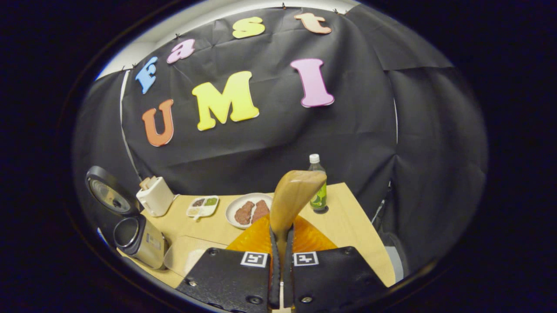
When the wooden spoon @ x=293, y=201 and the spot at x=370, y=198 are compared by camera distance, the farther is the spot at x=370, y=198.
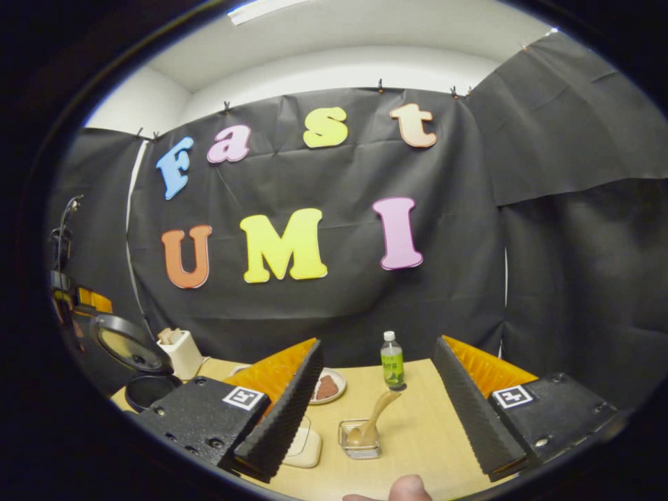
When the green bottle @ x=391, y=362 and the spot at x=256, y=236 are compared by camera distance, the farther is the spot at x=256, y=236.
